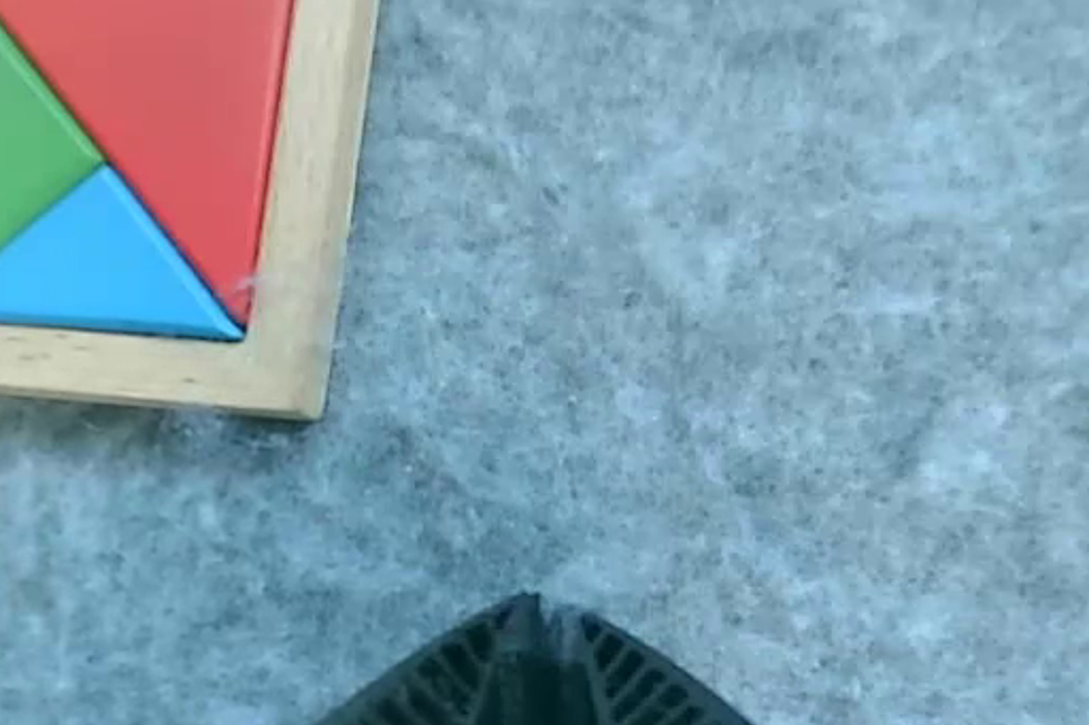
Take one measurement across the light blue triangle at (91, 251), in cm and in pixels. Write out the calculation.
Real size ≈ 2.3 cm
Edges: (85, 326), (98, 171)
Size in pixels = √((98 − 85)² + (326 − 171)²) = 156 px
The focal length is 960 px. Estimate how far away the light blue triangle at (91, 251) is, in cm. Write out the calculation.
Depth = focal length × real size ÷ size in pixels = 960 × 2.3 ÷ 156 = 14.2 cm
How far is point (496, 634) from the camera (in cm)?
11.5
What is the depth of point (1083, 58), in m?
0.140
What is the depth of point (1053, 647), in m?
0.130
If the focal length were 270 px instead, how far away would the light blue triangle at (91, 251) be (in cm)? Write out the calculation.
Depth = focal length × real size ÷ size in pixels = 270 × 2.3 ÷ 156 = 4.0 cm
